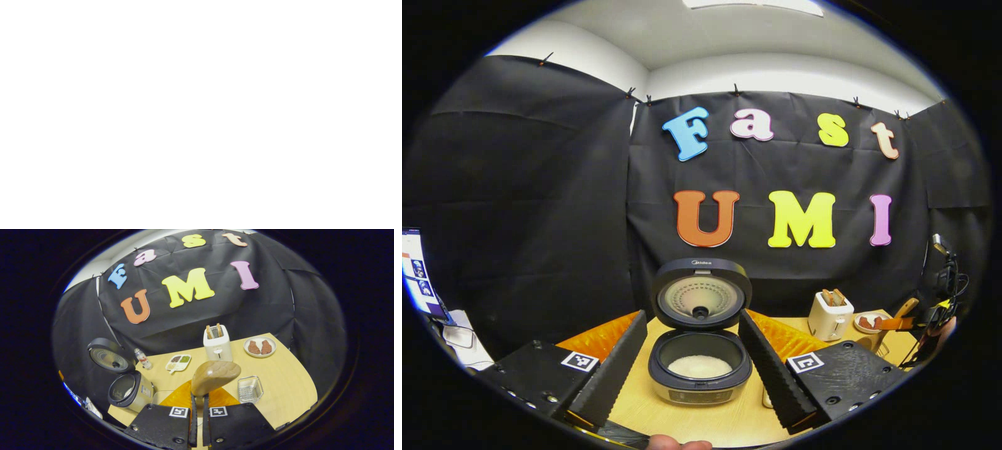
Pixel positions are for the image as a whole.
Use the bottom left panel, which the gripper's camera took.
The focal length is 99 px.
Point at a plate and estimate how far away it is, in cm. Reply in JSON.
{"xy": [260, 346], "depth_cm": 51.8}
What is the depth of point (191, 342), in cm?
85.8
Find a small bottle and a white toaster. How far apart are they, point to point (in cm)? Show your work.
Small bottle: pixel (143, 358), depth ≈ 61.4 cm
White toaster: pixel (218, 344), depth ≈ 44.5 cm
Difference in the image plane ≈ 49.7 cm
Depth difference = 61.4 - 44.5 = 16.9 cm
Total distance = √(difference in the image plane² + depth difference²) = √(49.7² + 16.9²) = 52.5 cm
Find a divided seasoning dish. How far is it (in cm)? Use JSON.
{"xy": [178, 362], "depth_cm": 63.7}
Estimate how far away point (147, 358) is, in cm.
83.1
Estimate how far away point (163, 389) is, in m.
0.457
